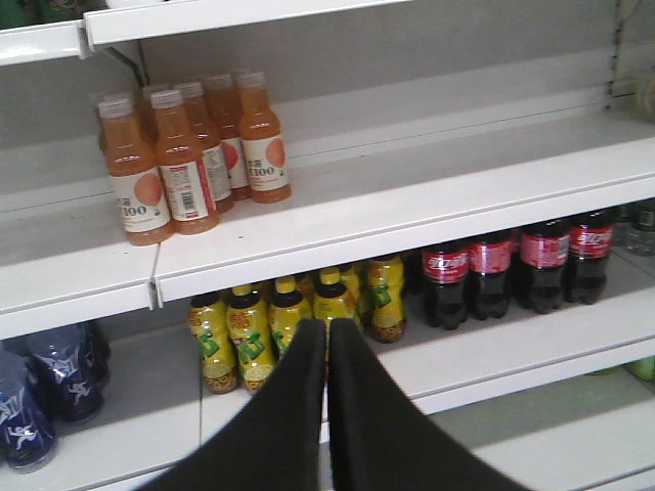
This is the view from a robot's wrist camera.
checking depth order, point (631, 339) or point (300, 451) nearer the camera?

Between point (631, 339) and point (300, 451), the one more in the foreground is point (300, 451).

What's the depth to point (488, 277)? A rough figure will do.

From the viewpoint of this photo, point (488, 277) is 0.89 m away.

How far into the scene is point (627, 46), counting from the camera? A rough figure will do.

The distance between the lens and point (627, 46) is 0.99 m.

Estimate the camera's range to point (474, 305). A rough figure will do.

Point (474, 305) appears at a camera distance of 0.93 m.

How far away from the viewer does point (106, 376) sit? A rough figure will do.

The photo places point (106, 376) at a depth of 0.91 m.

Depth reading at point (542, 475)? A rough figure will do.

Point (542, 475) is at a depth of 0.92 m.

